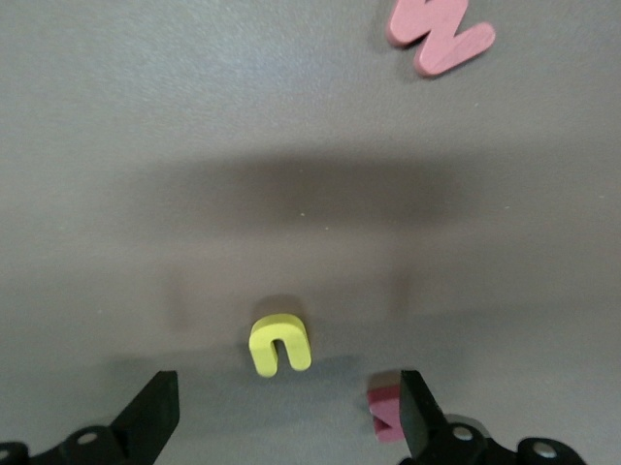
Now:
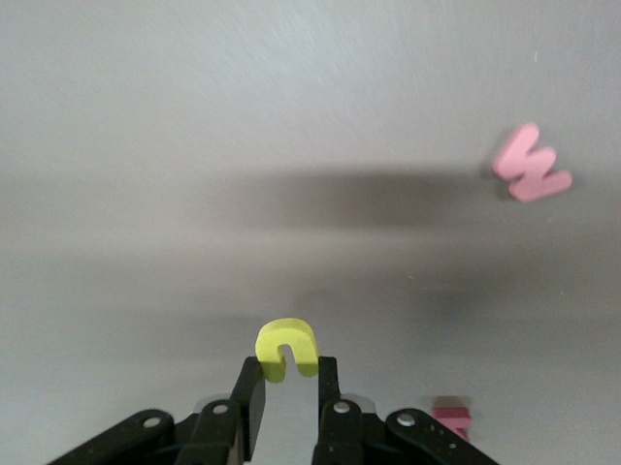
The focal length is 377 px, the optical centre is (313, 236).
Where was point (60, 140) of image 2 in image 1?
out of view
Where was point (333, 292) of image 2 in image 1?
[198, 252]
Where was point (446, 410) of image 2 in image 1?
[386, 390]
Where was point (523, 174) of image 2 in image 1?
[427, 32]
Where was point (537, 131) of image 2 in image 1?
out of view
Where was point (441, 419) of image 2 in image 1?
[379, 404]
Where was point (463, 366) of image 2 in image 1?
[397, 328]
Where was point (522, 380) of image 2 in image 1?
[475, 333]
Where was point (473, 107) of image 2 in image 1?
out of view
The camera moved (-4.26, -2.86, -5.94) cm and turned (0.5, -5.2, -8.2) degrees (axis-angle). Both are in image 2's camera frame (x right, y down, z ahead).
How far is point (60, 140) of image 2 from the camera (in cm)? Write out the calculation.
Same point in image 1: out of view, so can't triangulate
Depth by eye ≈ 19.5 cm
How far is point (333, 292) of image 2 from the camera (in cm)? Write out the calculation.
Same point in image 1: (198, 252)
Lens distortion: small
Without the rotation = (198, 252) rotated by (-0.5, 5.2, 8.2) degrees = (233, 241)
Shift in x = 233 - 333 = -100 px
Pixels from centre = 233 - 313 = -80 px
Depth = (focal length × move right - pixels from centre × move ahead) / shift = (377 × (-4.26) - (-80) × (-5.94)) / (-100) = (-1606.02 - 475.2) / (-100) = -2081.22 / (-100) = 20.8 cm
